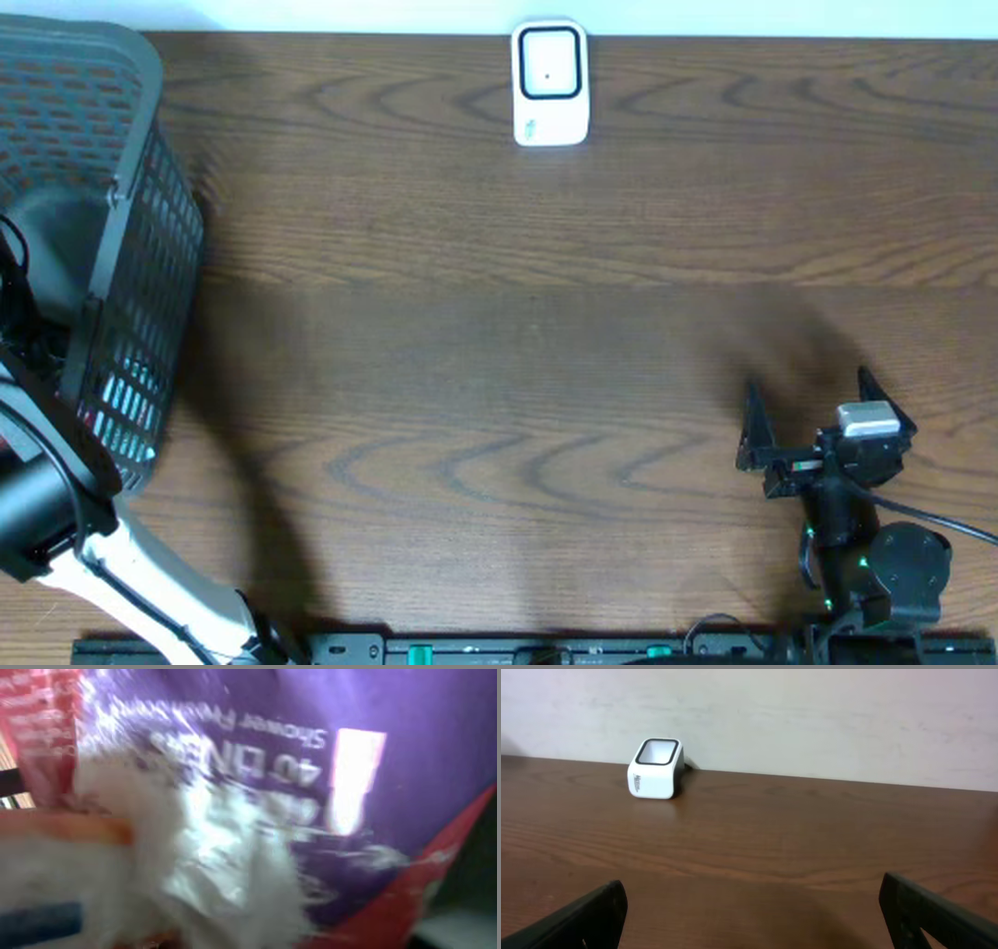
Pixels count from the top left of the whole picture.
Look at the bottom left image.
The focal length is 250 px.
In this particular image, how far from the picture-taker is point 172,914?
0.076 m

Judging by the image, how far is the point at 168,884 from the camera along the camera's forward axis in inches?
3.06

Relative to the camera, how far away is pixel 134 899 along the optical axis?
0.256ft
